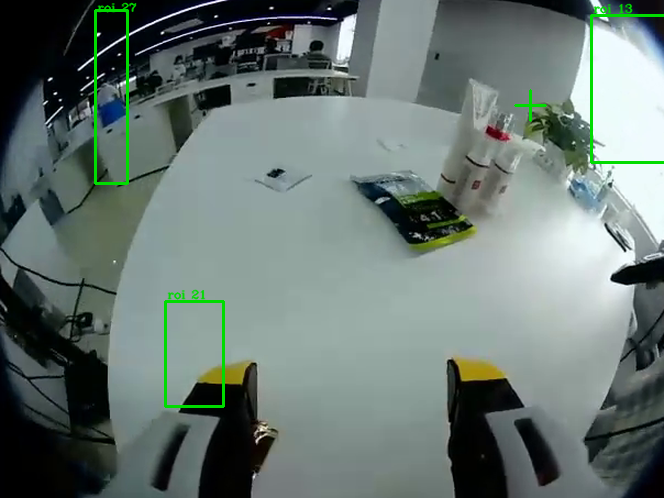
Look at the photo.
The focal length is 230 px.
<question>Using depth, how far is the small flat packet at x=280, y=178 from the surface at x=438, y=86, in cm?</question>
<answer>337.1</answer>
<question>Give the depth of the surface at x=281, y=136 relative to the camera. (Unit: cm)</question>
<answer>44.4</answer>
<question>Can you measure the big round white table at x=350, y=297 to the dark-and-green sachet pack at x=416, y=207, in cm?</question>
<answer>16.1</answer>
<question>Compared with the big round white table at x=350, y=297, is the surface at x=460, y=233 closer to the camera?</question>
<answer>no</answer>
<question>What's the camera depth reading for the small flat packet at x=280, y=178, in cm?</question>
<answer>32.3</answer>
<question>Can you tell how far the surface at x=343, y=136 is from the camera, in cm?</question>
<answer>45.3</answer>
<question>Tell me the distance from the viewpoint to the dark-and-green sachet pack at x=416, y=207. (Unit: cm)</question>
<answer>28.6</answer>
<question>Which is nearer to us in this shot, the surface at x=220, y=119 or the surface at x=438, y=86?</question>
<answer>surface at x=220, y=119</answer>
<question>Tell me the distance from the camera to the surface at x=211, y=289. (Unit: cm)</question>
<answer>19.5</answer>
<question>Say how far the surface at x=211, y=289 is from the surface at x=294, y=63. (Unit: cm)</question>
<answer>331.8</answer>
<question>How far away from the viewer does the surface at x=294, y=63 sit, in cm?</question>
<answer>232.9</answer>
